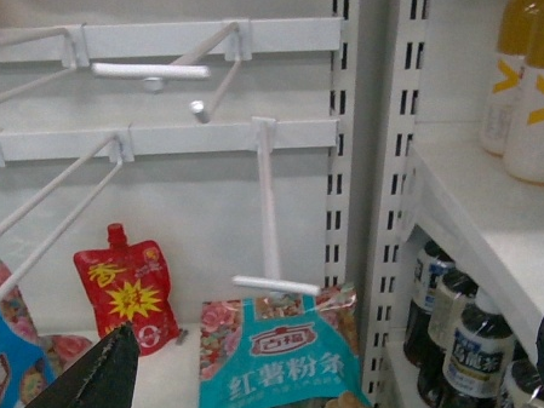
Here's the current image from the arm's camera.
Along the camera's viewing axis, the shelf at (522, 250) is 337 mm out.
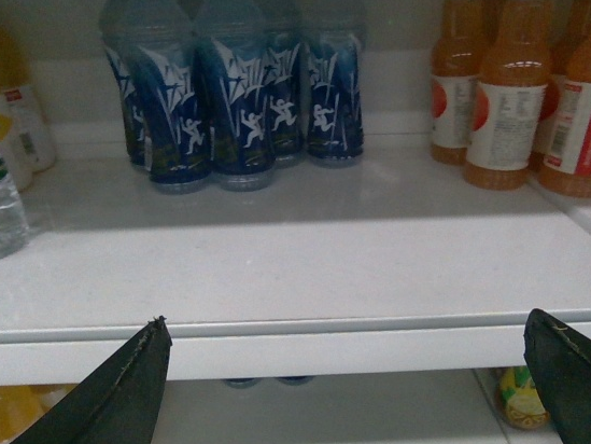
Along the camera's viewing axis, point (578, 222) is 382 mm out.
